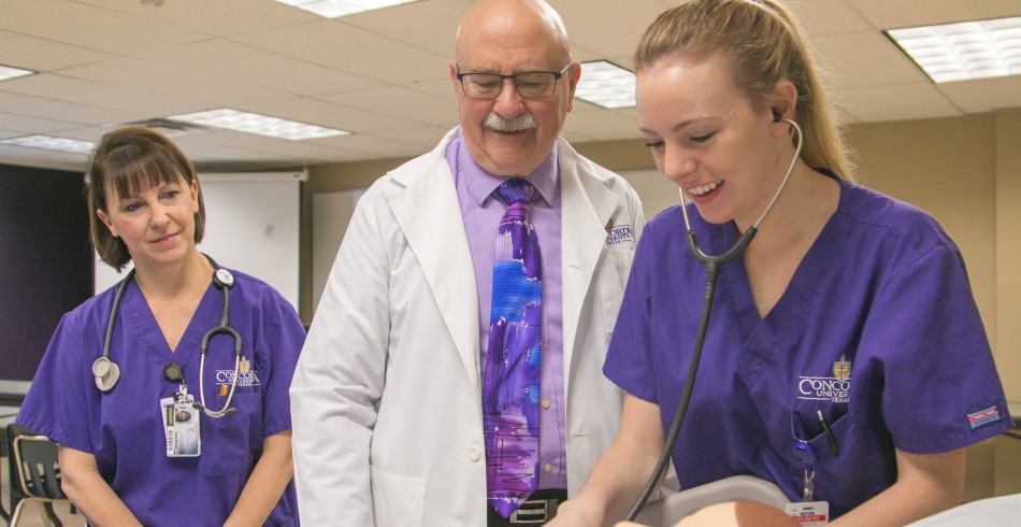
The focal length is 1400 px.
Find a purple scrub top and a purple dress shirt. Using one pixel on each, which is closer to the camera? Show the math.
Purple scrub top: at (813, 353), depth: about 155.5 cm
Purple dress shirt: at (552, 307), depth: about 195.0 cm
Compare the depths: 155.5 < 195.0
Closer to the camera: purple scrub top
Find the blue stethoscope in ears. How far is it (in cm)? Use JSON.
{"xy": [706, 310], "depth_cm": 152.5}
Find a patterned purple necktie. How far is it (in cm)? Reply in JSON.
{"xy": [515, 355], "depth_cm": 190.2}
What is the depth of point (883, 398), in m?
1.48
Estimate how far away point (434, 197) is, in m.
1.99
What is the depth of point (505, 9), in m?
1.89
